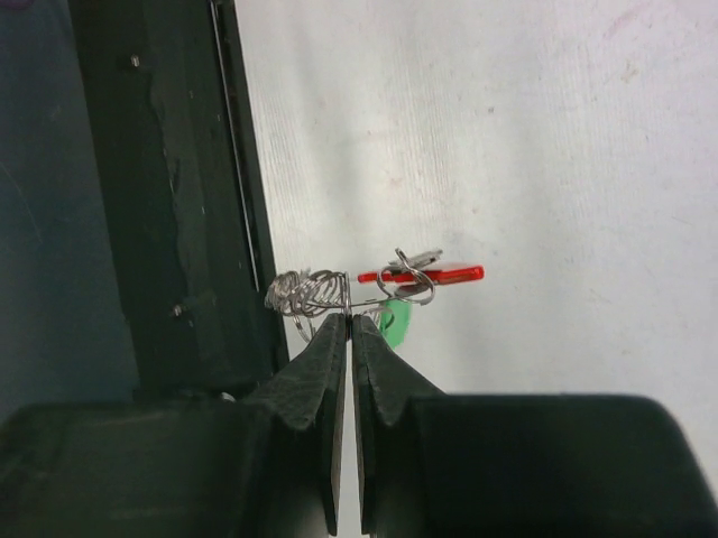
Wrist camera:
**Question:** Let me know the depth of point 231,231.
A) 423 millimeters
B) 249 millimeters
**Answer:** A

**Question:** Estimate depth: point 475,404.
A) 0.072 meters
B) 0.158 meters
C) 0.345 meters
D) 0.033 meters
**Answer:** D

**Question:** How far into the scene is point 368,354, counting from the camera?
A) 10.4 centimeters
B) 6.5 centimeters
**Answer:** A

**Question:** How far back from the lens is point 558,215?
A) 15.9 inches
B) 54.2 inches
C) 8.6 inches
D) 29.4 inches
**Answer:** A

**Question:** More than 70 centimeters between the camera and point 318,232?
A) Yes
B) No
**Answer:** B

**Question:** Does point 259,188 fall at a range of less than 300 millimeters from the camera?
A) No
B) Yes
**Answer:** A

